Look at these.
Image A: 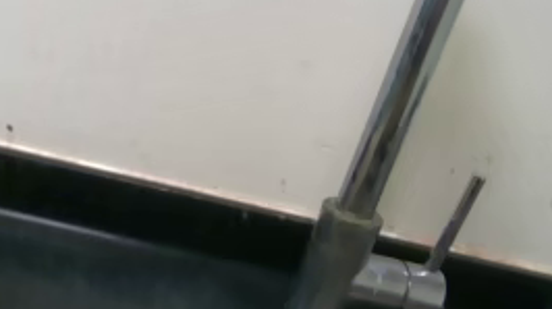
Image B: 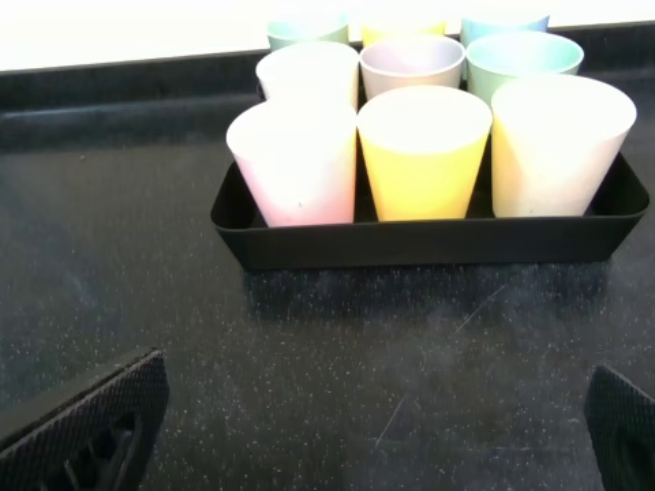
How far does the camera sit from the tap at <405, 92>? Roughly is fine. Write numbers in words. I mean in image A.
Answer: Four hundred five millimetres
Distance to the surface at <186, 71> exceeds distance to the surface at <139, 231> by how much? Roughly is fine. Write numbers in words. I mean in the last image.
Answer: One hundred thirty-three millimetres
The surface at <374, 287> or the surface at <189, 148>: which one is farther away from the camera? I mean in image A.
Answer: The surface at <189, 148>
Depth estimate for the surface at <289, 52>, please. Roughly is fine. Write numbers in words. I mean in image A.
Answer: Four hundred ninety-four millimetres
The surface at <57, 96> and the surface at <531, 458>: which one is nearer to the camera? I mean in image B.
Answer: The surface at <531, 458>
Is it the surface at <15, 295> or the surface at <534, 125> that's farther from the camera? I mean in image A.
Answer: The surface at <534, 125>
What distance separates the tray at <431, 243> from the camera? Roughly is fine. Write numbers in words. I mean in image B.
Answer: Two hundred sixty-four millimetres
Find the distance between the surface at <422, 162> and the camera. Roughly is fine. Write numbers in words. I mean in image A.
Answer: Five hundred thirty-eight millimetres
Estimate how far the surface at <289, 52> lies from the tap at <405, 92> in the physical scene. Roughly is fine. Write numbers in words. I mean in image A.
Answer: One hundred fifteen millimetres
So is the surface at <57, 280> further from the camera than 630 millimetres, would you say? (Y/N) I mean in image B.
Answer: N
